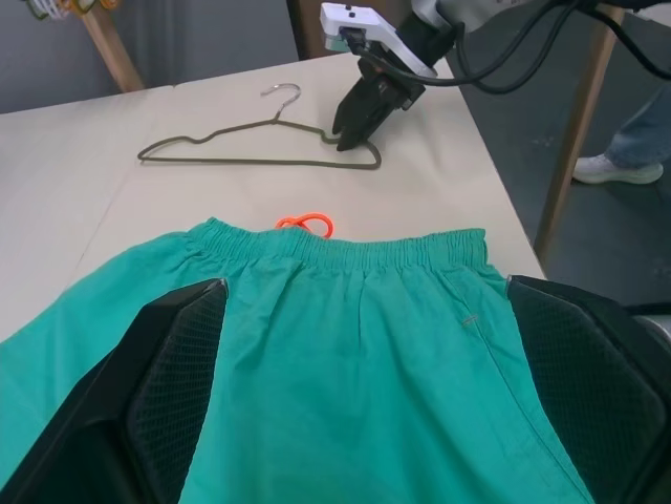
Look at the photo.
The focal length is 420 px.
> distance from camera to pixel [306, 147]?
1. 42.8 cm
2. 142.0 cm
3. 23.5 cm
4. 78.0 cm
1. 42.8 cm
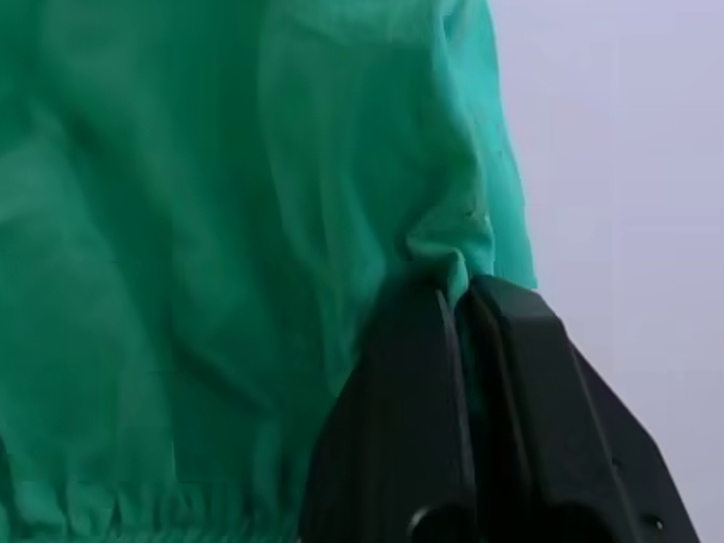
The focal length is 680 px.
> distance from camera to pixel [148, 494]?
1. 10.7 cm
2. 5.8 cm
1. 10.7 cm
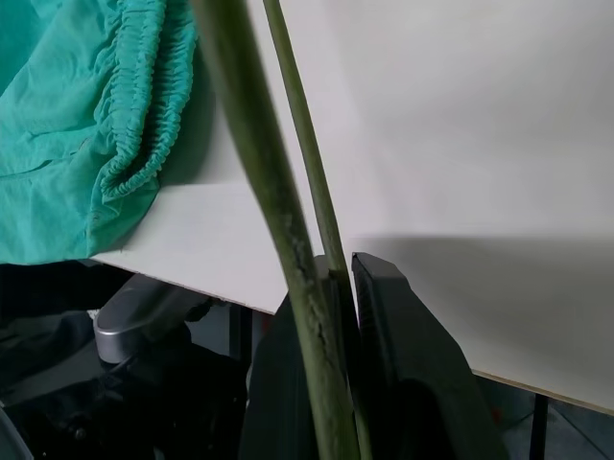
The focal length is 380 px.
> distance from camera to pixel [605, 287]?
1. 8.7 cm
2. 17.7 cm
1. 8.7 cm
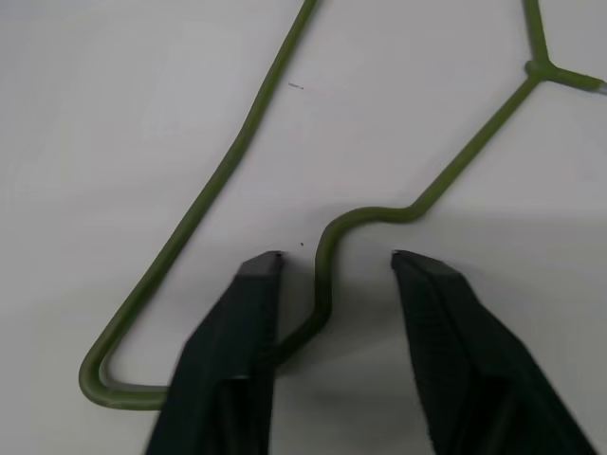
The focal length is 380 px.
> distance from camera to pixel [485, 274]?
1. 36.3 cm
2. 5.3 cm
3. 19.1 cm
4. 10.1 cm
4. 10.1 cm
